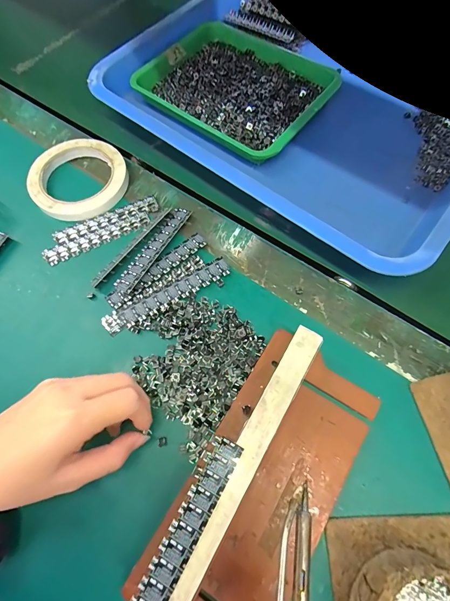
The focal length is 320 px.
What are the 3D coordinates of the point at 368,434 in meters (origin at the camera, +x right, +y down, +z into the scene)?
(0.113, 0.105, 0.253)

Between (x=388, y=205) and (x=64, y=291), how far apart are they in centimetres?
34.7

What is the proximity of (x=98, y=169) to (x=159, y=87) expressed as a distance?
14.1 cm

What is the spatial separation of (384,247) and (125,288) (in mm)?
260

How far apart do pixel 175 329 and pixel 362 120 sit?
13.13 inches

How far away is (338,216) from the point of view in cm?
34.6

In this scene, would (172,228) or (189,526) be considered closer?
(189,526)

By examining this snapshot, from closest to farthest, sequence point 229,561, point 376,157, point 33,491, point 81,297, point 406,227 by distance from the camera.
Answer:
point 33,491 → point 229,561 → point 81,297 → point 406,227 → point 376,157

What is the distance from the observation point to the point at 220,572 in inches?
8.64

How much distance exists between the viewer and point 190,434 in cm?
25.6

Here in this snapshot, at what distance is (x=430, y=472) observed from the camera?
9.56 inches

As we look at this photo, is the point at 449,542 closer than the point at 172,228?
Yes

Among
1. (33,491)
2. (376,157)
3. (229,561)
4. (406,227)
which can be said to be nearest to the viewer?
(33,491)

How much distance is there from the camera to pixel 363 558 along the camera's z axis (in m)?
0.223

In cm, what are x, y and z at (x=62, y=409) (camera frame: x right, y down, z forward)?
(-9.8, 6.6, 19.3)

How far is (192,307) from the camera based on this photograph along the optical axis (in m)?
0.294

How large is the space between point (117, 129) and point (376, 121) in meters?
0.314

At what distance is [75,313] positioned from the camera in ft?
0.986

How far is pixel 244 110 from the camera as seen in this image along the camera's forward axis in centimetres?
37.4

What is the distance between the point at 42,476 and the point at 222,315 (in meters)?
0.171

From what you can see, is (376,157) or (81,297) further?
(376,157)

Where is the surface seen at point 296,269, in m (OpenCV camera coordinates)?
(0.070, -0.030, 0.313)

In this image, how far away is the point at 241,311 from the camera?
0.296m
